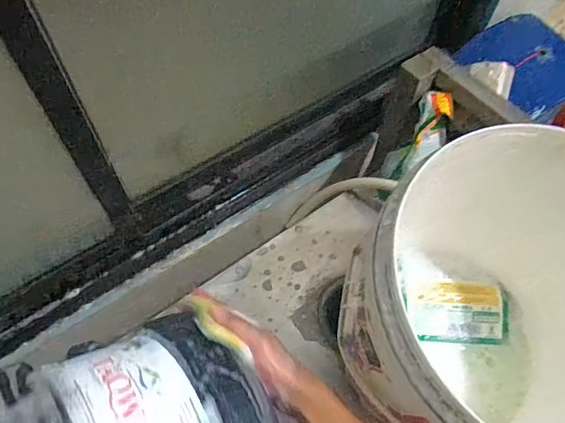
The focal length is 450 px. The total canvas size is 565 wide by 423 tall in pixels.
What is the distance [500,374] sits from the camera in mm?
628

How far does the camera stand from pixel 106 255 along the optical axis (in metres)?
0.66

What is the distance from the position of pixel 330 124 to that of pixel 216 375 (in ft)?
1.76

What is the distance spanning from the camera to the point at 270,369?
1.396ft

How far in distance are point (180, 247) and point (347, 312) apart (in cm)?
33.7

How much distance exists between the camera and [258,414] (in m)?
0.39

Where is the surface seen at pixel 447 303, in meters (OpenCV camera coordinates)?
(0.237, 0.133, 0.648)

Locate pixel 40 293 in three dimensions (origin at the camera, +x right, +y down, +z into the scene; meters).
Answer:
(-0.336, 0.114, 0.628)

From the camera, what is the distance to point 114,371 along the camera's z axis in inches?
15.39

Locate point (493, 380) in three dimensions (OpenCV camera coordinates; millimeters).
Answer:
(289, 233, 620)

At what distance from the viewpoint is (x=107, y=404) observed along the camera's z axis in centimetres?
35.9

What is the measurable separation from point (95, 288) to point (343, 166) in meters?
0.57

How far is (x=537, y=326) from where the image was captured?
2.082ft

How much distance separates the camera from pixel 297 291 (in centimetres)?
69.8

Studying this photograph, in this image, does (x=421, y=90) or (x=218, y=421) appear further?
(x=421, y=90)

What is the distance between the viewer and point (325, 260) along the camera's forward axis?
2.370ft

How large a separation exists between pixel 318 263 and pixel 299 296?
6.2cm

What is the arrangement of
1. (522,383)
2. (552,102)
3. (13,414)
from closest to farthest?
(13,414) < (522,383) < (552,102)

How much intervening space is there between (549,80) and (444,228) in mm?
293

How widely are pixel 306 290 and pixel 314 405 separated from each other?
0.28 m

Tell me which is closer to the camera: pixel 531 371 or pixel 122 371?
pixel 122 371

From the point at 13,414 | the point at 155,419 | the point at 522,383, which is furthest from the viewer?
the point at 522,383

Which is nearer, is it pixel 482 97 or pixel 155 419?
pixel 155 419
